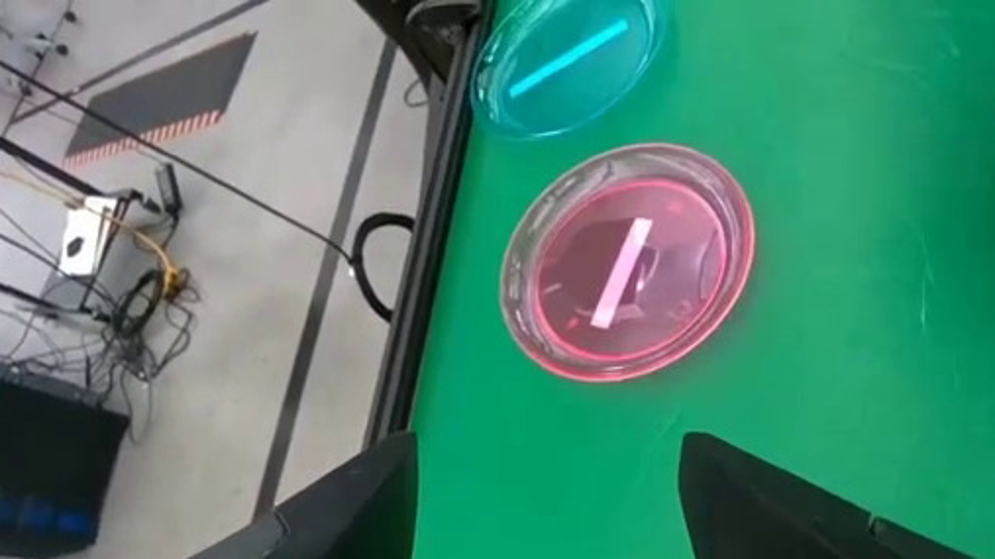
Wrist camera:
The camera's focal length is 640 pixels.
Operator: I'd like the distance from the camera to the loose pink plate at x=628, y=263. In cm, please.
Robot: 38.4cm
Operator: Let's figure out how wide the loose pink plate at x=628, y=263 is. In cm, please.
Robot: 15.3cm
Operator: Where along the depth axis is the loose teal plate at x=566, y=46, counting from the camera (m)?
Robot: 0.485m
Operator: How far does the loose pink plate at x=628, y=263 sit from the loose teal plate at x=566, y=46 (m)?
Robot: 0.210m
